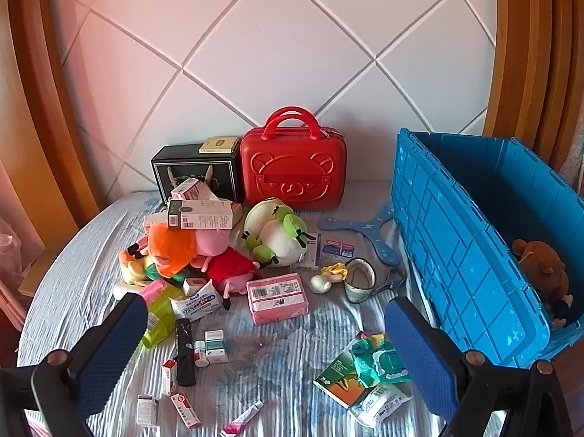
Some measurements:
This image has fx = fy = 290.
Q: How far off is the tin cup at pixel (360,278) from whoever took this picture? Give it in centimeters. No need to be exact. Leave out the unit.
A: 65
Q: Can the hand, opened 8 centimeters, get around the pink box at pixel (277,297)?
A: No
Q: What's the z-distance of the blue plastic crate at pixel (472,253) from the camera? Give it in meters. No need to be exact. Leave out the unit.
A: 0.35
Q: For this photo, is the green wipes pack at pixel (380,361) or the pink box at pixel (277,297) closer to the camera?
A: green wipes pack
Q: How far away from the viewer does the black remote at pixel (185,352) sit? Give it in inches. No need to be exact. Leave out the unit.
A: 20
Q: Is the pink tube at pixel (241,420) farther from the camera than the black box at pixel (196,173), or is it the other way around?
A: black box
